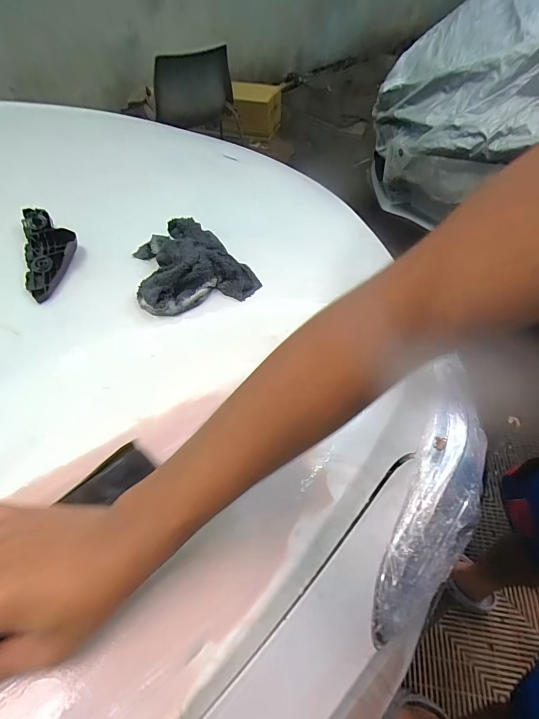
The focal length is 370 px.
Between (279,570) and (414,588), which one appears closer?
(279,570)

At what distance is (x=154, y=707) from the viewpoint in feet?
0.826

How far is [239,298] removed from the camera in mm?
512

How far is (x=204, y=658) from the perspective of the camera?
27.1cm

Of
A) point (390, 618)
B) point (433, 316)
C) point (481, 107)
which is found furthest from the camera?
point (481, 107)

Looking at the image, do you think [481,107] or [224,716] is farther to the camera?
[481,107]

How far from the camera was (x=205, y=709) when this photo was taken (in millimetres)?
272

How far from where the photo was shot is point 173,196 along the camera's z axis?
938 millimetres

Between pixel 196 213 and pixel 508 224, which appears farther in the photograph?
pixel 196 213

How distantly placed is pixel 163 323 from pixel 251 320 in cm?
11.5

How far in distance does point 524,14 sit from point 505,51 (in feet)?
0.669

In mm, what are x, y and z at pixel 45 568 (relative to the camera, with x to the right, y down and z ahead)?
(-138, 128, 224)

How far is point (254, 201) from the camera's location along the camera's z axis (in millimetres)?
939

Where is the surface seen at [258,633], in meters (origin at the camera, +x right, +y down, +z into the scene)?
(-0.009, 0.225, 0.299)

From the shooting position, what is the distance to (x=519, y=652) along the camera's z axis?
3.214 ft

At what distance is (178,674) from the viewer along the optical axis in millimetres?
261

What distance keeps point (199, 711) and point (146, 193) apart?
3.280 feet

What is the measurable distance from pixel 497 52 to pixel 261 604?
1.777 metres

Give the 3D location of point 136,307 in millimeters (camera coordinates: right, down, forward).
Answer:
(-169, -66, 464)

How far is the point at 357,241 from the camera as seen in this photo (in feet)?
3.419

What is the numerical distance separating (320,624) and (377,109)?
1.966 m

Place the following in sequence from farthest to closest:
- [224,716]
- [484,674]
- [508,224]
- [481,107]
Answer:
[481,107] → [484,674] → [224,716] → [508,224]

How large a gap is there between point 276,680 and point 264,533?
120mm
